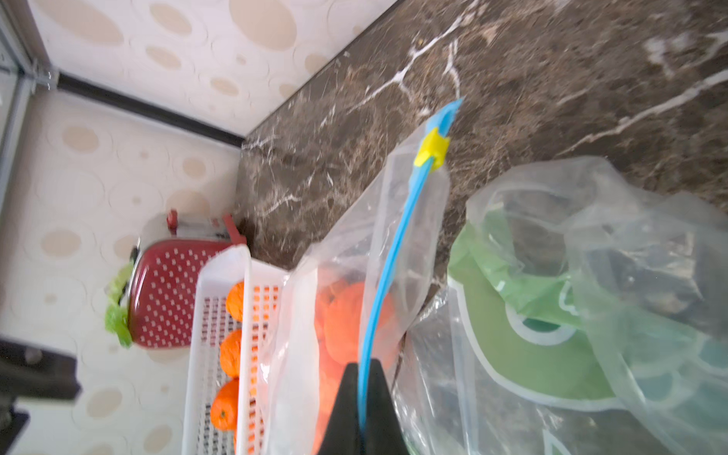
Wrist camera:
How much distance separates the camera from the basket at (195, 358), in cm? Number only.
45.1

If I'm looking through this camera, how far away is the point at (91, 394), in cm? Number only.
58.2

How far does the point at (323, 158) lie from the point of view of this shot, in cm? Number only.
41.1

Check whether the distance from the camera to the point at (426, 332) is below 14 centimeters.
no

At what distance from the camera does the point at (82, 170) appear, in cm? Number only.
58.7

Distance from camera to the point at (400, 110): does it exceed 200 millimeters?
yes

